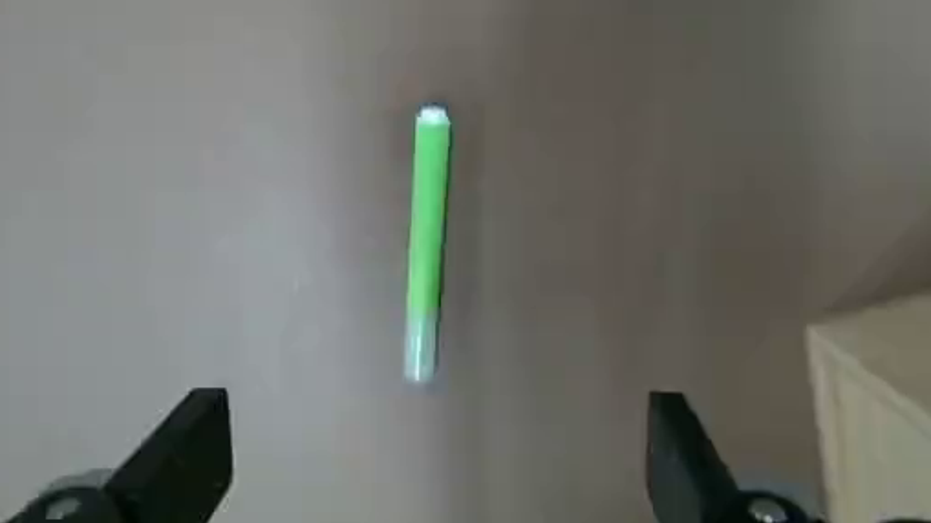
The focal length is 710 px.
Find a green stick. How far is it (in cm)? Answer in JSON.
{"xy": [427, 242], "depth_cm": 33.9}
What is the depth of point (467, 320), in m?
0.349
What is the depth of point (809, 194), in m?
0.348
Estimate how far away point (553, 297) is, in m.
0.349
